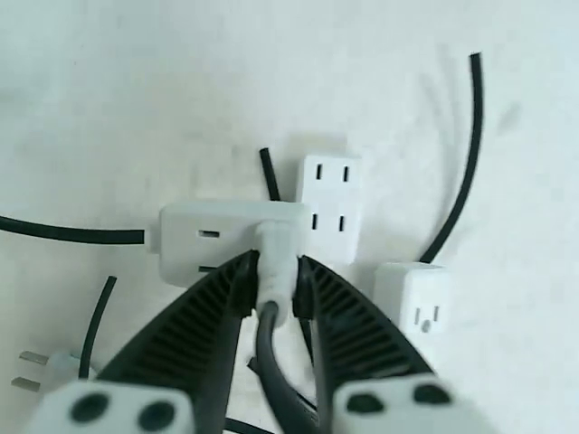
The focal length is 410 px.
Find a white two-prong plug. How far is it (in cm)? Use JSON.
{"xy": [276, 258], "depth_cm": 12.6}
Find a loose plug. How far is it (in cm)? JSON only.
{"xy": [60, 369], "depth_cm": 19.8}
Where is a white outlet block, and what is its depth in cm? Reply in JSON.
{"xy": [209, 240], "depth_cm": 14.6}
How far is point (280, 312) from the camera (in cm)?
11.5
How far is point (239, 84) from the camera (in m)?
0.211
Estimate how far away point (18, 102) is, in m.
0.212
